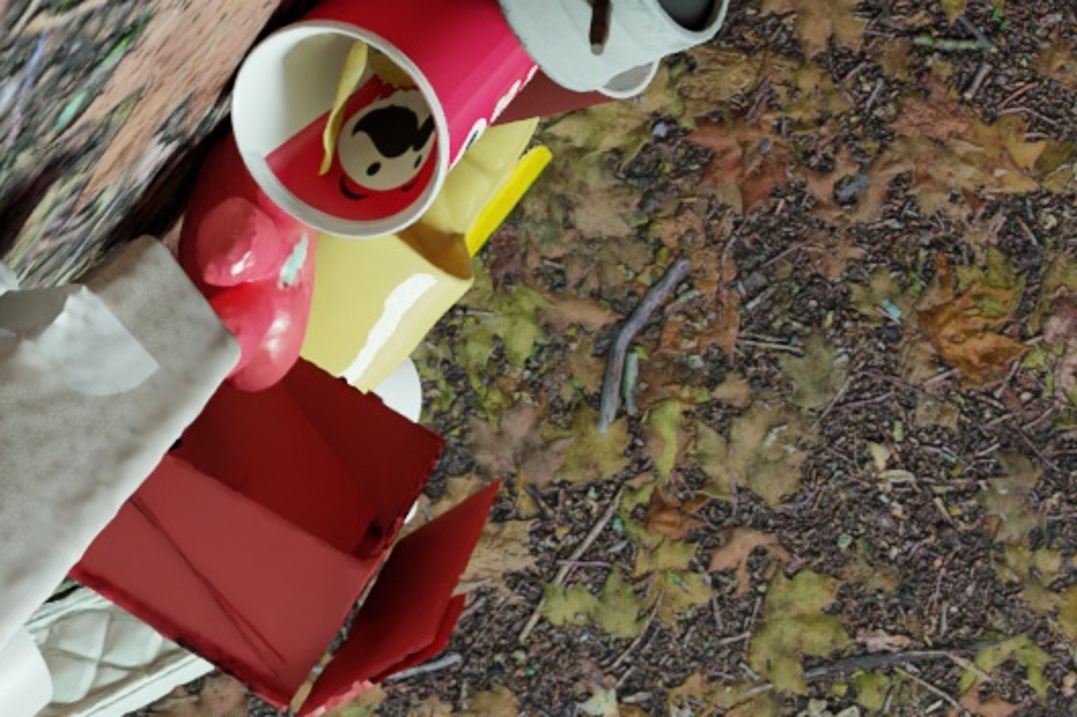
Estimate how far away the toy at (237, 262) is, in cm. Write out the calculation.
Endpoints: (208, 154), (295, 365)
True size ≈ 7.6 cm
Size in the image = √((295 - 208)² + (365 - 154)²) = 228 px
Focal length ≈ 1880 px
Distance from the camera = focal length × true size / size in the image = 1880 × 7.6 / 228 = 62.7 cm
